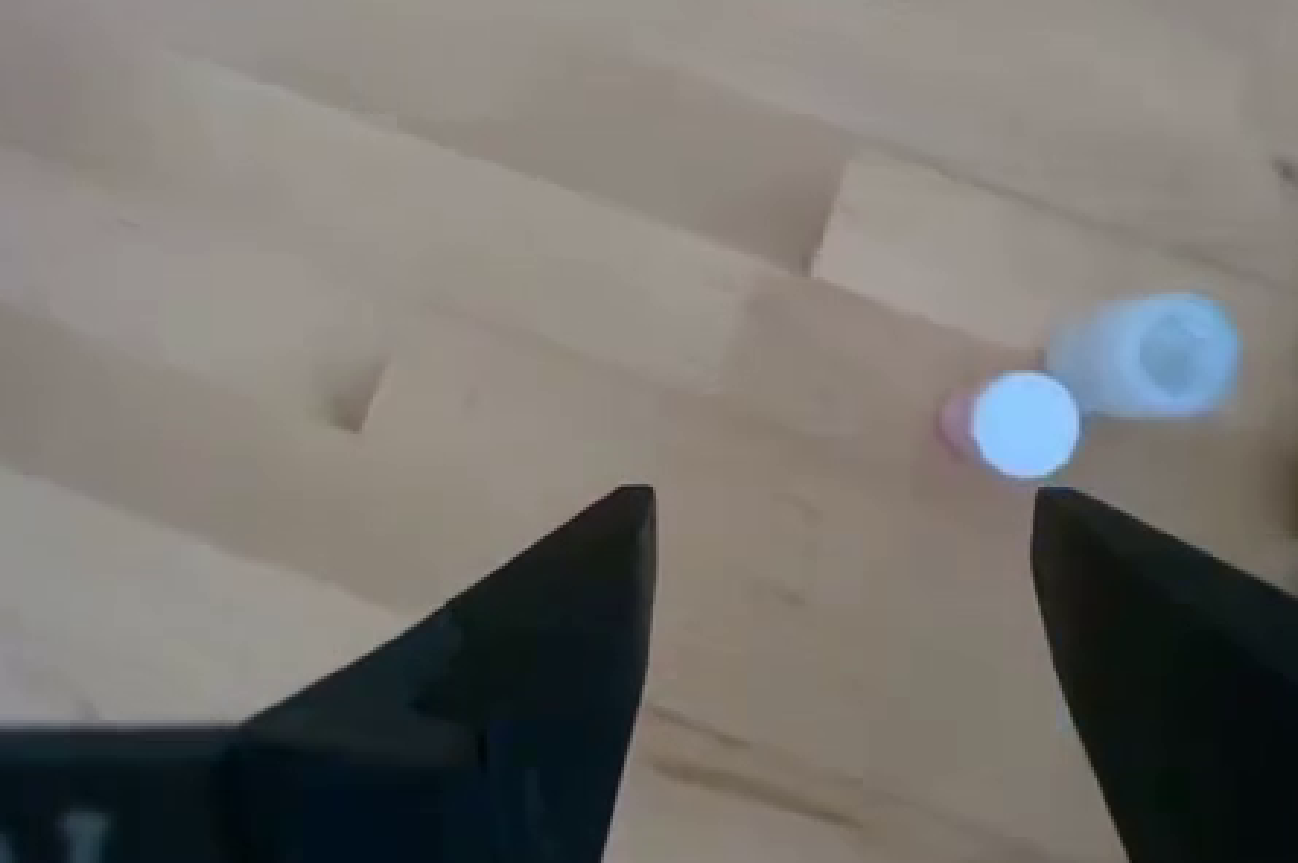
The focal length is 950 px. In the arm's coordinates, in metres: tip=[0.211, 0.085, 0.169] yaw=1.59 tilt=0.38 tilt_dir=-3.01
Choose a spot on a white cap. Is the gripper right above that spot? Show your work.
White cap: pixel (1025, 415)
Going straight down, the gripper lands at: (833, 427)
Error right in the image ~ 0.046 m
Error up in the image ~ 0.006 m
Image right, in the arm's axes = (cos(yaw), sin(yaw)) = (cos(1.59), sin(1.59)) = (-0.019, 1.000)
Image up, in the arm's axes = (-sin(yaw), cos(yaw)) = (-1.000, -0.019)
Move = error right * image right + error up * image up = 0.046 * (-0.019, 1.000) + 0.006 * (-1.000, -0.019) = (-0.007, 0.046) m
Goal = tip + move = (0.211, 0.085) + (-0.007, 0.046) = (0.204, 0.131) m
Length of the move = sqrt((-0.007)**2 + 0.046**2) = 0.047 m
Lined up (within 0.02 m)? 0.047 >= 0.02, so no
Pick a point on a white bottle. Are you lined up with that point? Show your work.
White bottle: pixel (1150, 357)
Going straight down, the gripper lands at: (833, 427)
Error right in the image ~ 0.077 m
Error up in the image ~ 0.021 m
Image right, in the arm's axes = (cos(yaw), sin(yaw)) = (cos(1.59), sin(1.59)) = (-0.019, 1.000)
Image up, in the arm's axes = (-sin(yaw), cos(yaw)) = (-1.000, -0.019)
Move = error right * image right + error up * image up = 0.077 * (-0.019, 1.000) + 0.021 * (-1.000, -0.019) = (-0.022, 0.077) m
Goal = tip + move = (0.211, 0.085) + (-0.022, 0.077) = (0.189, 0.162) m
Length of the move = sqrt((-0.022)**2 + 0.077**2) = 0.080 m
Lined up (within 0.02 m)? 0.080 >= 0.02, so no
